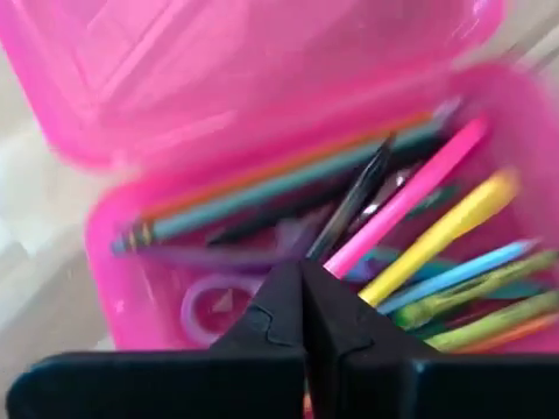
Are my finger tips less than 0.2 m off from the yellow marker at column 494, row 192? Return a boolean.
True
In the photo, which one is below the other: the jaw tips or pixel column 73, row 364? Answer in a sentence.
Pixel column 73, row 364 appears below the jaw tips in the photo.
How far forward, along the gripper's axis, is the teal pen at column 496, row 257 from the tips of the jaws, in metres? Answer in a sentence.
The gripper's remaining advance to be level with the teal pen at column 496, row 257 is 0.066 m.
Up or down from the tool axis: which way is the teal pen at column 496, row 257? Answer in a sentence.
To aim directly at the teal pen at column 496, row 257, the end effector must shift, in its own frame, down.
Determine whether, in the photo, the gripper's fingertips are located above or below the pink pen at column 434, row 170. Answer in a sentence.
The gripper's fingertips appear below the pink pen at column 434, row 170 in the photo.
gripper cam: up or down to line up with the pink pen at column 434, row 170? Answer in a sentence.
In the camera picture, the vertical way to aim at the pink pen at column 434, row 170 is up.
